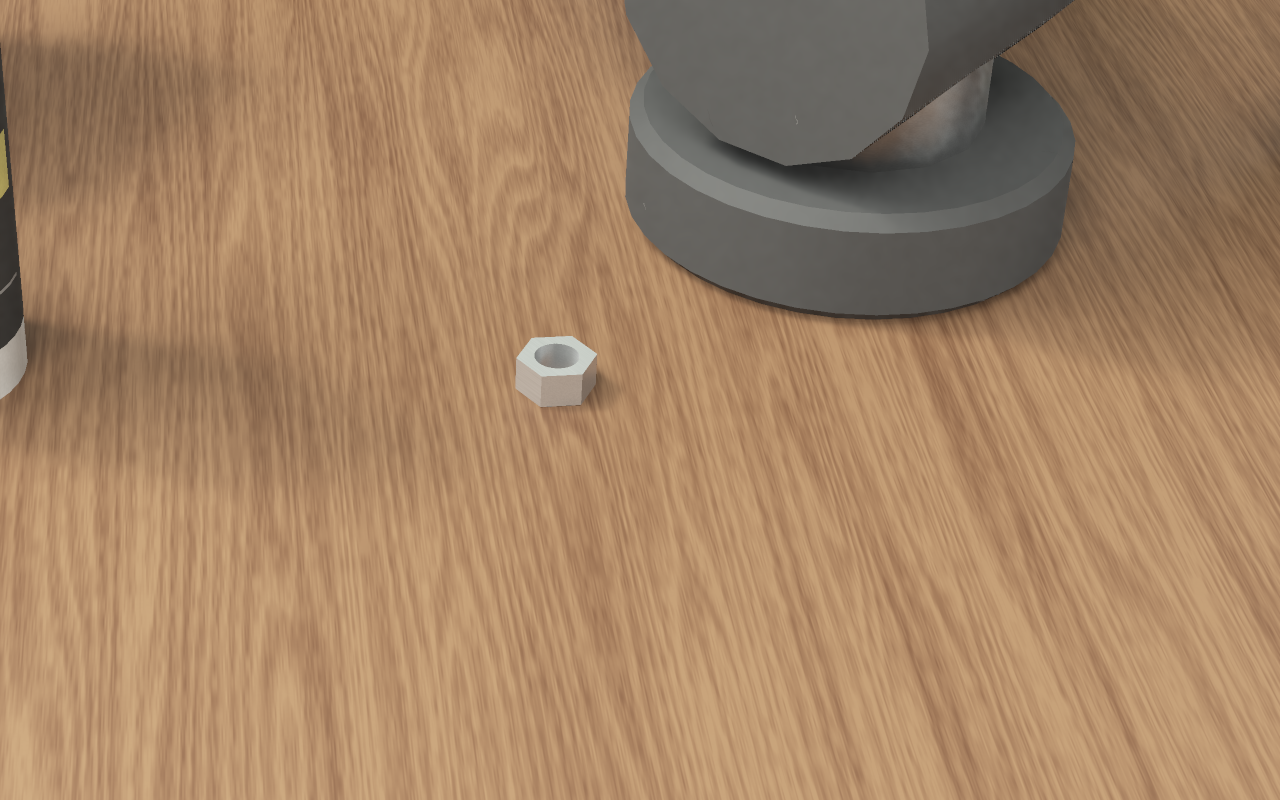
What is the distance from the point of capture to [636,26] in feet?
2.539

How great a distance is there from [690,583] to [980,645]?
2.87 inches

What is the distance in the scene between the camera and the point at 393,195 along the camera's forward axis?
823mm

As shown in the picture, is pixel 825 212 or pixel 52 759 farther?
pixel 825 212

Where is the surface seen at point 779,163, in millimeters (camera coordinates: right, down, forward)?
(40, -68, 780)

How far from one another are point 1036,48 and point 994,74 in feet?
0.333

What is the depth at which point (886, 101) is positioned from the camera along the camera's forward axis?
73.3 cm

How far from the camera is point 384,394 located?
734mm

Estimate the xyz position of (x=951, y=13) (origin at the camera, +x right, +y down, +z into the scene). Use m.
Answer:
(0.083, -0.103, 0.724)

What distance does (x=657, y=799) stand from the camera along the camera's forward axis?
0.606m

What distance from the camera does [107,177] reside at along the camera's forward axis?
32.41 inches

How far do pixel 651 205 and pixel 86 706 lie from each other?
0.825 feet

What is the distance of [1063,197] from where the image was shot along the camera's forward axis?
2.625 ft

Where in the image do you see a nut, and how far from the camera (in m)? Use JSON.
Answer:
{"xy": [556, 371], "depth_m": 0.729}

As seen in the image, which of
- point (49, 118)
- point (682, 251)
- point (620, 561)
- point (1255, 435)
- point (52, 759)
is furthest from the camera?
point (49, 118)

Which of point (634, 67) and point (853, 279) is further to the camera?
point (634, 67)

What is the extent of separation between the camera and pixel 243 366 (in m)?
0.741

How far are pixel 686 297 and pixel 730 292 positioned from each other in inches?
0.52
